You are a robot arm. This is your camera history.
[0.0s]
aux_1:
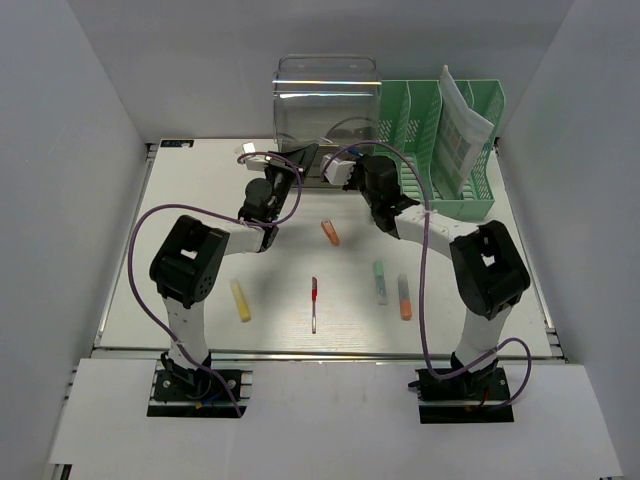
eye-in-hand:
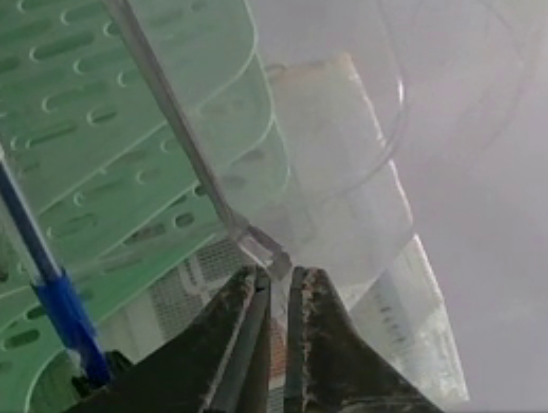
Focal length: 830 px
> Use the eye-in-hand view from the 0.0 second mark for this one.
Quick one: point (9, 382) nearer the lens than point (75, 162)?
no
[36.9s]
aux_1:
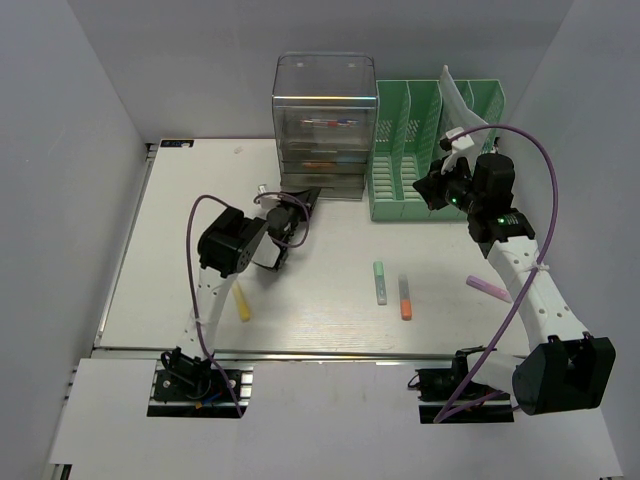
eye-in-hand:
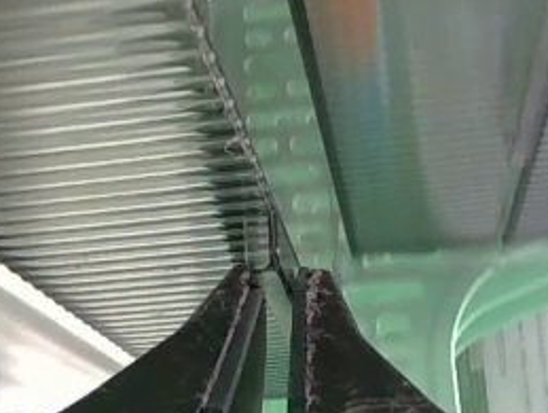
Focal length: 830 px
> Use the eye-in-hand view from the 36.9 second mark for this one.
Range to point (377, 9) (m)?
0.152 metres
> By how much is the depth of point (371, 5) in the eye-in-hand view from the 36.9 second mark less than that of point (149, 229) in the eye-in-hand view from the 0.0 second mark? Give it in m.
0.341 metres
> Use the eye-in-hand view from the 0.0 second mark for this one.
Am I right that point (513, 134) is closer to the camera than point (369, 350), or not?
no
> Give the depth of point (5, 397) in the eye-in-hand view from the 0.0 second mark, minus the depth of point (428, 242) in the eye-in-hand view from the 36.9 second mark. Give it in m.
0.194 metres
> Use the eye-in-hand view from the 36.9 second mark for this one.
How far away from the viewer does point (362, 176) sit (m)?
0.225 metres
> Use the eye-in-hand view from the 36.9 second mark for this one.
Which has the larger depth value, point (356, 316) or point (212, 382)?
point (356, 316)
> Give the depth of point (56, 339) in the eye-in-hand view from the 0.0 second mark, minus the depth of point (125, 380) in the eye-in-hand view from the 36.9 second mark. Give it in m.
0.386 metres
